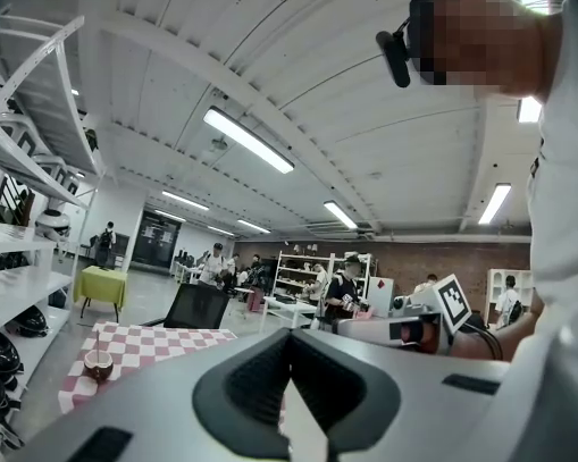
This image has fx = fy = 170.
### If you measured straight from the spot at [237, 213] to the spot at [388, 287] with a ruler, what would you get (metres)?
4.47 m

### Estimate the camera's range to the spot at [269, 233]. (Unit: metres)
5.42 m

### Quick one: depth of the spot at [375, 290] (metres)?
3.42 m

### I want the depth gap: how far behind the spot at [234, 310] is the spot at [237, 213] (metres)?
1.13 m

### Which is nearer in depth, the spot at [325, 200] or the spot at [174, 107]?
The spot at [174, 107]

